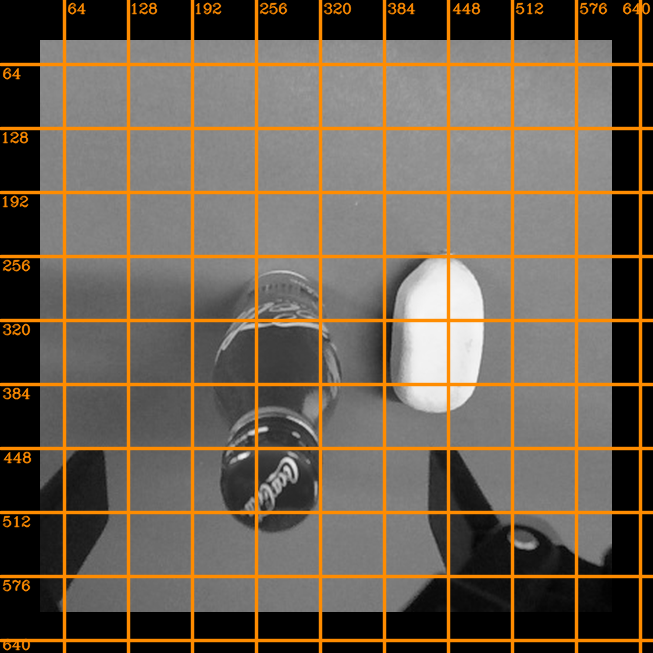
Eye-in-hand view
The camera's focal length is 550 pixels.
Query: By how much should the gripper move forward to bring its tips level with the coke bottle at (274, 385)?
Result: 25 mm
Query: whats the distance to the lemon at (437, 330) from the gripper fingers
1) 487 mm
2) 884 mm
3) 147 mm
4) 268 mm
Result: 3
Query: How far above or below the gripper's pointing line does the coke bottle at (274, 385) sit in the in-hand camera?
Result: Up: 13 mm
